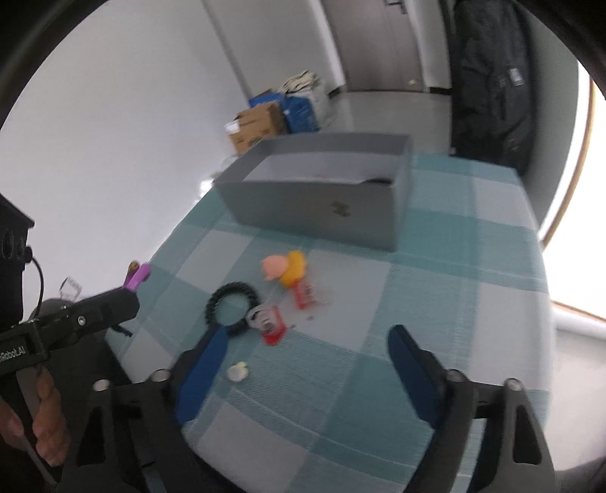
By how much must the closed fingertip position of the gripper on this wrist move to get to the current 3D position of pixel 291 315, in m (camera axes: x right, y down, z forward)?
(-0.014, 0.002, 0.039)

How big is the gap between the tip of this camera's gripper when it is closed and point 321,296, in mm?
45

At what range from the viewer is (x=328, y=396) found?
0.412 ft

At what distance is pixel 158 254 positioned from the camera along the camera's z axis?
273mm

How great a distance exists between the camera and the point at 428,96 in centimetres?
152.1

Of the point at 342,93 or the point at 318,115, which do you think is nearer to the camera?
the point at 318,115

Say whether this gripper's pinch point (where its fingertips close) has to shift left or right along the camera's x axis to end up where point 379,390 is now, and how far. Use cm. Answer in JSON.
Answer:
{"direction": "right", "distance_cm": 4.1}

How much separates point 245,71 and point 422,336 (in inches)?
61.78

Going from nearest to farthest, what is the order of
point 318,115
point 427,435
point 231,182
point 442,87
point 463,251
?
point 427,435 < point 463,251 < point 231,182 < point 318,115 < point 442,87

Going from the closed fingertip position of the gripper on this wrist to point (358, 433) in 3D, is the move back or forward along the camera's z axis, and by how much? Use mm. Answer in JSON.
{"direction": "back", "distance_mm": 23}

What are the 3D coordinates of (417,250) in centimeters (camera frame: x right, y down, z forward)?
(8.6, -1.0, 17.2)

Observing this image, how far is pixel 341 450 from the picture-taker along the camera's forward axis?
0.10 metres

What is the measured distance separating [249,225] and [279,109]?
3.605ft

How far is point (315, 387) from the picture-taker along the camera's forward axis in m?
0.13

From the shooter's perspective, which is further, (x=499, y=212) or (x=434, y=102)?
(x=434, y=102)

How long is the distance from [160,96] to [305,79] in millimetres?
833

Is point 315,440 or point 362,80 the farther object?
point 362,80

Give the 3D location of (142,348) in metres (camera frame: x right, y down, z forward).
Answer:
(-0.171, 0.087, 0.183)

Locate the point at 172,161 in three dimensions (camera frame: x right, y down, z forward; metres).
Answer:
(-0.630, -0.469, 0.872)

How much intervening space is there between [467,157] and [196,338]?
54.8cm

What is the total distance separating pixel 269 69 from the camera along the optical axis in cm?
116.2

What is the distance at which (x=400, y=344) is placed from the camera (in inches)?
3.78

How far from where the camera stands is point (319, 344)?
14.9cm

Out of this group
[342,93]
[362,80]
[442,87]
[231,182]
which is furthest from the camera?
[342,93]

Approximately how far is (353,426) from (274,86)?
175.7cm

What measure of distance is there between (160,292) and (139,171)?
2.876 ft

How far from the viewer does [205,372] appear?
78 millimetres
